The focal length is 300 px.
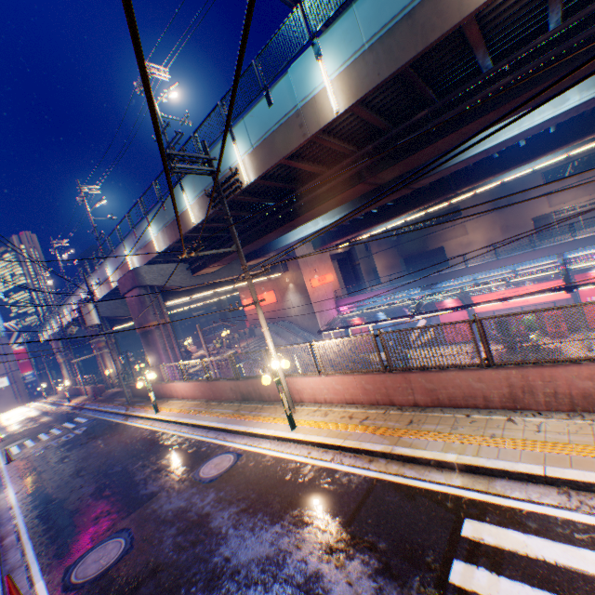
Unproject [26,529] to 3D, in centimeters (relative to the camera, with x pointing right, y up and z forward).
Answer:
(-821, -703, 902)

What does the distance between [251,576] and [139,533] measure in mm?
3755

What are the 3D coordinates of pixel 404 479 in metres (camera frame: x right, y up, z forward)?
(2.19, -3.71, 6.08)

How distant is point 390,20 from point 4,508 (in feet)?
68.6

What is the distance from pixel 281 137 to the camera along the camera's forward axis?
11.8 metres

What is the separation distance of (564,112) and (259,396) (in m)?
18.2

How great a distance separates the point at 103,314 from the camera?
31703mm

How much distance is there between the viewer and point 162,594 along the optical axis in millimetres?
5254

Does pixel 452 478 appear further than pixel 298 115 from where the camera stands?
No

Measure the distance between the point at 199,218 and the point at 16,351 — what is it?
57.2 metres

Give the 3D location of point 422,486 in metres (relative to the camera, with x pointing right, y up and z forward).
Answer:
(2.41, -3.65, 5.74)

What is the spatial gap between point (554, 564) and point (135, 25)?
6.63 metres

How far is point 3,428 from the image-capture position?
103 feet

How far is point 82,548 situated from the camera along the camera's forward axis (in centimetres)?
723

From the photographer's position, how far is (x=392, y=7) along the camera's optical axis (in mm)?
8375

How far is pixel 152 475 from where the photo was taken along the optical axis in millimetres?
9812

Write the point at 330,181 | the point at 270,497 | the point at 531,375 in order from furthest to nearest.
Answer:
the point at 330,181 → the point at 270,497 → the point at 531,375

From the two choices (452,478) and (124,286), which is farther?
(124,286)

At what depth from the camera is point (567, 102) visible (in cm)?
1277

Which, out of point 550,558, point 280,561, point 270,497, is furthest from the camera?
point 270,497

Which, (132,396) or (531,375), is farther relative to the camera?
(132,396)

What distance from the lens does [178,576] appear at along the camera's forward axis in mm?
5516

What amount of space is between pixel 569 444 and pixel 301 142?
11.4 meters
